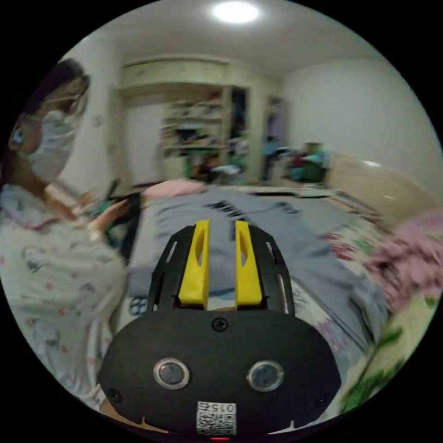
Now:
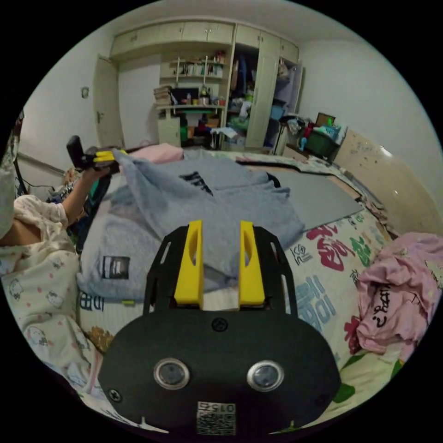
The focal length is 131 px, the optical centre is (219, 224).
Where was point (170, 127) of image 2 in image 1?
[175, 166]
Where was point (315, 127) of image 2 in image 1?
[303, 156]
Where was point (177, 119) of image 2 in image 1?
[181, 159]
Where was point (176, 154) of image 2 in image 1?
[196, 188]
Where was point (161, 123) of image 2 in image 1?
[166, 162]
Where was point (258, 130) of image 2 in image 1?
[253, 167]
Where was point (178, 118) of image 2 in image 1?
[182, 158]
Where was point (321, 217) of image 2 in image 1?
[327, 228]
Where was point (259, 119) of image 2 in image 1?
[254, 156]
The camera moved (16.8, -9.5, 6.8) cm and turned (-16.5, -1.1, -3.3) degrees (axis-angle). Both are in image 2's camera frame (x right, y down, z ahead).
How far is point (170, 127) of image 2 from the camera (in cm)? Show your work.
Same point in image 1: (175, 166)
Lens distortion: too large to triangulate
Depth by eye: about 255.7 cm
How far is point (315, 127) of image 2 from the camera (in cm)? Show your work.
Same point in image 1: (303, 156)
Lens distortion: too large to triangulate
Depth by eye: about 170.3 cm
